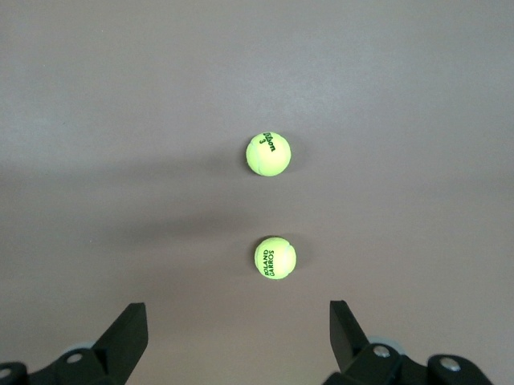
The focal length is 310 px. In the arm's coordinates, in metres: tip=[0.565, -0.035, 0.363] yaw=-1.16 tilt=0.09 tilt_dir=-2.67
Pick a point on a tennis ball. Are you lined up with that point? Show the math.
Tennis ball: at (268, 151)
Spot straight below the gripper: (248, 184)
Error right in the image: about 0.031 m
Error up in the image: about 0.058 m
Image right, in the arm's axes = (cos(yaw), sin(yaw)) = (cos(-1.16), sin(-1.16)) = (0.399, -0.917)
Image up, in the arm's axes = (-sin(yaw), cos(yaw)) = (0.917, 0.399)
Move = error right * image right + error up * image up = 0.031 * (0.399, -0.917) + 0.058 * (0.917, 0.399) = (0.066, -0.005) m
New position = tip + move = (0.565, -0.035) + (0.066, -0.005) = (0.631, -0.040) m
Distance to move = sqrt(0.066^2 + (-0.005)^2) = 0.066 m
Lined up (within 0.02 m)? 0.066 >= 0.02, so no
